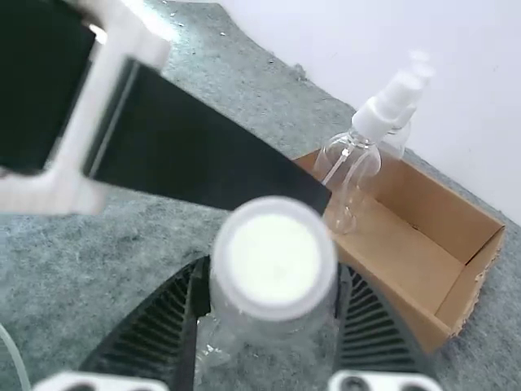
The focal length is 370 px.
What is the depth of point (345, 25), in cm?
54.9
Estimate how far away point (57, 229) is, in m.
0.259
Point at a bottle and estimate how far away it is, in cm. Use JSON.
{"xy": [273, 262], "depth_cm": 11.3}
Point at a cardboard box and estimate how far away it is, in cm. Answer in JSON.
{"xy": [422, 242], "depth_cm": 36.5}
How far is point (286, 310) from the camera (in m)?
0.109
